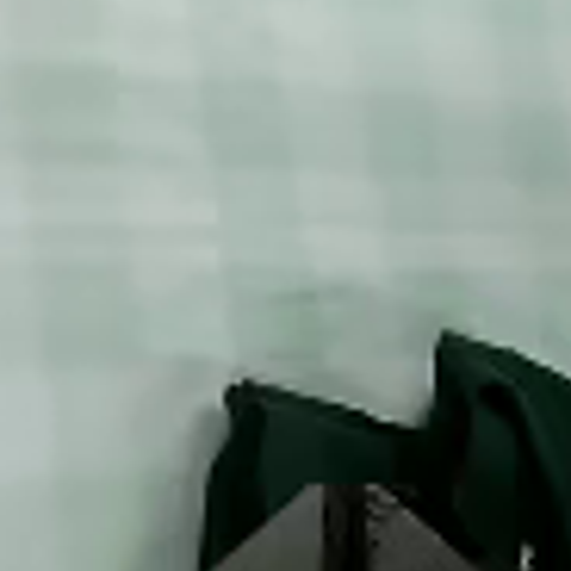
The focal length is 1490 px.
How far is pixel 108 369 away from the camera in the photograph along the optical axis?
535mm

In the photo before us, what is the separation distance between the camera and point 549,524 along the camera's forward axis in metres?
0.608

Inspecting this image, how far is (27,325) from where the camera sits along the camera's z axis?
0.524m

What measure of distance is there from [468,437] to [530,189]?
13.2 centimetres

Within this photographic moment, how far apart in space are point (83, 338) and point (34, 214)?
0.157 ft

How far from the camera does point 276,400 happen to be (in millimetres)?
558

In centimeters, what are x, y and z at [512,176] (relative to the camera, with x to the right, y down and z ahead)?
(10.1, -4.9, 66.4)

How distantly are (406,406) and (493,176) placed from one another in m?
0.123

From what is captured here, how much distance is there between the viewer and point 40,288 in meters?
0.531

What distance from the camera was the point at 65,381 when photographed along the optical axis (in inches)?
20.68

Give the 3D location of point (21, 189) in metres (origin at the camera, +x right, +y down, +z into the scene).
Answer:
(-0.094, -0.034, 0.539)

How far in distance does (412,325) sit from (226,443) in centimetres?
10.5

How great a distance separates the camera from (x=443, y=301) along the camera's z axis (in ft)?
2.042

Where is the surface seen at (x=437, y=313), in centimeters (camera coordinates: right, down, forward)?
(6.3, 1.2, 61.8)

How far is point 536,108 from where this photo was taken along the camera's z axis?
0.684 metres

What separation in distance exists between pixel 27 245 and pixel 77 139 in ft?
0.157

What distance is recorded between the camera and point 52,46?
563mm

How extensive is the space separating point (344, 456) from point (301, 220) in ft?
0.322
